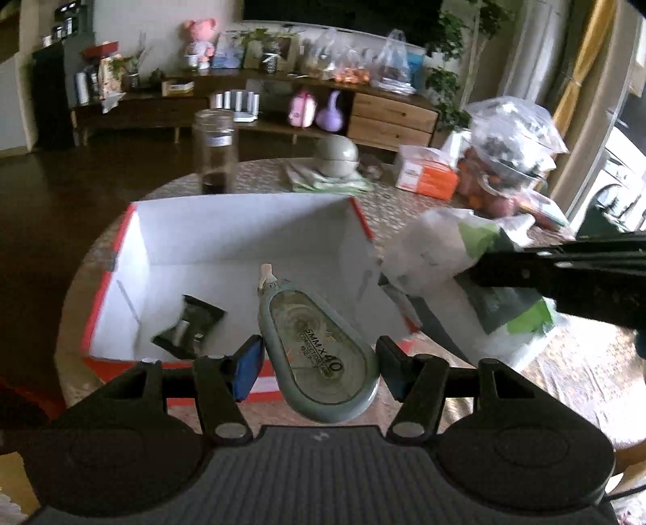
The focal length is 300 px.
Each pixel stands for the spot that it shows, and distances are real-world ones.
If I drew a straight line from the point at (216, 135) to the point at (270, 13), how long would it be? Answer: 169.7 cm
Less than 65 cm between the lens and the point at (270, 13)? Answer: no
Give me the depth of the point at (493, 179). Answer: 59.9 cm
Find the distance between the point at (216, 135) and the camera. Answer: 36.5 cm
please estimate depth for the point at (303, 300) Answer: 15.9 cm
